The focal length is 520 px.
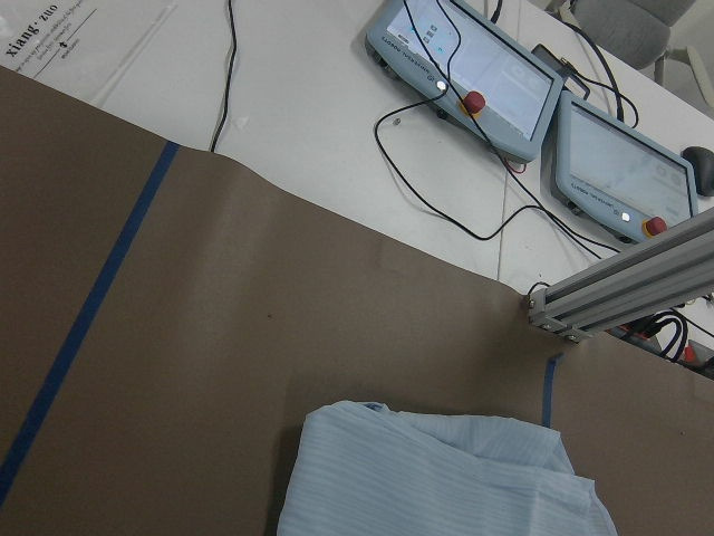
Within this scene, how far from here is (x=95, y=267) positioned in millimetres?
367

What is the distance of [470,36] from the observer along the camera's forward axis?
0.79 metres

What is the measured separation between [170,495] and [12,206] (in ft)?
0.74

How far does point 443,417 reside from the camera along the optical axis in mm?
432

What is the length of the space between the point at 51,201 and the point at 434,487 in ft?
1.17

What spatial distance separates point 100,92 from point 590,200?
25.72 inches

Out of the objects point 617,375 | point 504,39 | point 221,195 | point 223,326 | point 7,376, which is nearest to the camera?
point 7,376

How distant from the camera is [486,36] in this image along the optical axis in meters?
0.81

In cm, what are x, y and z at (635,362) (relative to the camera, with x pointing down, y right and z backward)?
(9.9, 30.3, -56.5)

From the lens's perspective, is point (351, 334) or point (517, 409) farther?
point (517, 409)

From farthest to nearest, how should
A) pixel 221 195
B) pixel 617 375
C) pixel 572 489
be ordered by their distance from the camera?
pixel 617 375
pixel 572 489
pixel 221 195

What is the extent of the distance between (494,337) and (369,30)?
1.505 ft

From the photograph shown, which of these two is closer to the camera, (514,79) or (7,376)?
(7,376)

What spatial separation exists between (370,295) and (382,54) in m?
0.40

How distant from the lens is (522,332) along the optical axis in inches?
20.14

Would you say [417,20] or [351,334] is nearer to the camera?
[351,334]

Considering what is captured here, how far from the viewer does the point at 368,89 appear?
2.299 feet

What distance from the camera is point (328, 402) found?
0.40 m

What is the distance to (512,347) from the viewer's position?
50.0cm

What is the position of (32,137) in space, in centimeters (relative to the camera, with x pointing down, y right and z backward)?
(-9.9, -24.0, -38.3)

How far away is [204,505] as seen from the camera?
33.9cm

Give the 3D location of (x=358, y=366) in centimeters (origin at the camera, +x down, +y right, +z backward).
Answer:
(7.8, 0.1, -42.5)

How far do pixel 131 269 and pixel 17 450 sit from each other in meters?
0.13
